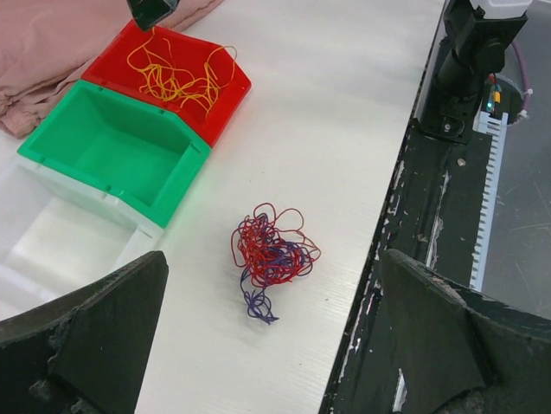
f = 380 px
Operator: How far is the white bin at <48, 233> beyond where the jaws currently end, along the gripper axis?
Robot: 7.5 inches
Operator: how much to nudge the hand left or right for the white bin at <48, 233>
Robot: left 11.0 inches
